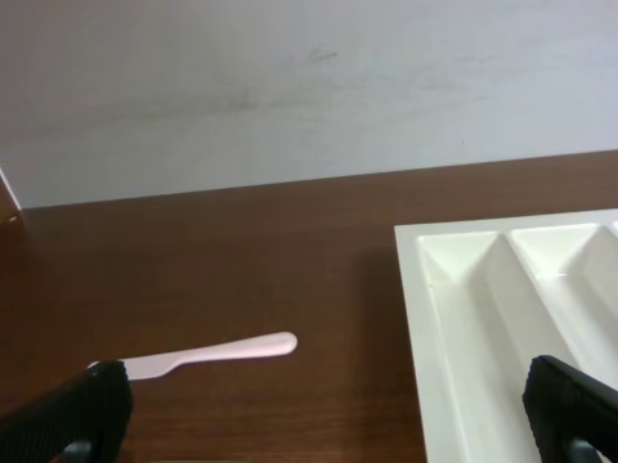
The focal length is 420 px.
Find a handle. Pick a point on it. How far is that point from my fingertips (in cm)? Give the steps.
Where the fingertips would meet: pixel (327, 380), depth ≈ 9.5 cm
Handle: pixel (271, 345), depth ≈ 33.2 cm
Ahead = object depth - fingertip depth = 33.2 - 9.5 = 23.7 cm
Right of the fingertips ≈ -4.7 cm
Down from the fingertips ≈ 5.6 cm
Total distance = √(ahead² + right² + down²) = √(23.7² + (-4.7)² + 5.6²) = 24.8 cm
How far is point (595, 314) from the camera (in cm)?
31.8
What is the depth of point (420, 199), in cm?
51.7
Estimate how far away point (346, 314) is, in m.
0.356
